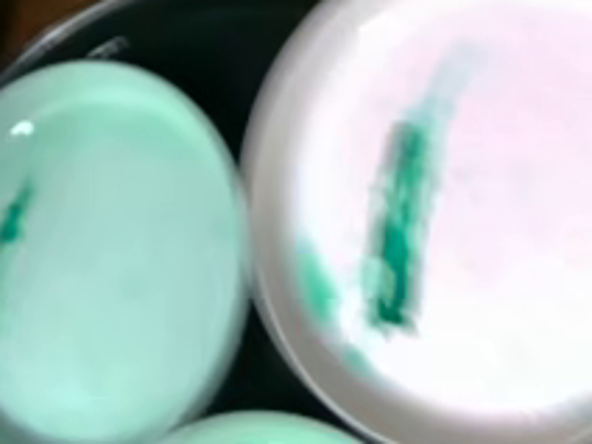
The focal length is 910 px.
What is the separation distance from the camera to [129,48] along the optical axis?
42.3 cm

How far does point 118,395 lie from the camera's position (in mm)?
405

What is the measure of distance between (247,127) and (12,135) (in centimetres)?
11.9

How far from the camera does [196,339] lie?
391 millimetres

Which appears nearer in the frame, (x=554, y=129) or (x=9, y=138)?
(x=554, y=129)

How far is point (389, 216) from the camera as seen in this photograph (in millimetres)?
348

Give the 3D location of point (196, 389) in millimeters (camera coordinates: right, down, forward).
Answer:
(-42, 70, 385)

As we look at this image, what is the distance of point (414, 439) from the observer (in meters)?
0.333

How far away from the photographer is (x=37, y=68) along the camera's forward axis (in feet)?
1.434

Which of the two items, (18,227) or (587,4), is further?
(18,227)

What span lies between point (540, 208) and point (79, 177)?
0.219m

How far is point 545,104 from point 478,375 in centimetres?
9.9

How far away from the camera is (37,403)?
422 millimetres

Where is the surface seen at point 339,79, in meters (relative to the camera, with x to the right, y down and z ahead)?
(0.017, -0.056, 0.356)

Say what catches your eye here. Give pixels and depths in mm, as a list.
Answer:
- white plate (518,202): 321 mm

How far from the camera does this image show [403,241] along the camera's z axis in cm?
34.5

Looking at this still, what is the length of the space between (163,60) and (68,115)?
0.053 metres
